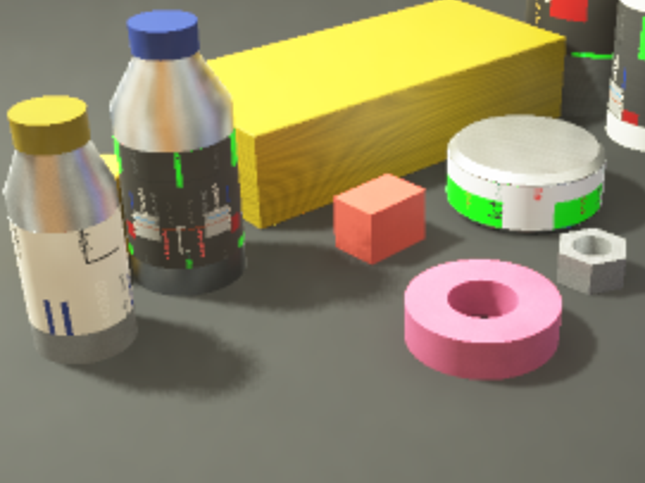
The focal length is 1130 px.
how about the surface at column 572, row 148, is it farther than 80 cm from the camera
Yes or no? No.
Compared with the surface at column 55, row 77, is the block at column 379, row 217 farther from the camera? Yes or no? No.
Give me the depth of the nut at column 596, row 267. Approximately 52.4 cm.
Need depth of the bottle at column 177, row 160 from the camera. About 51.0 cm.
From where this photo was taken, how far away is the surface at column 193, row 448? I'd estimate 44.5 cm.
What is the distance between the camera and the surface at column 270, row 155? Somewhere near 58.3 cm.
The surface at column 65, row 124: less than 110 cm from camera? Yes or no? Yes.
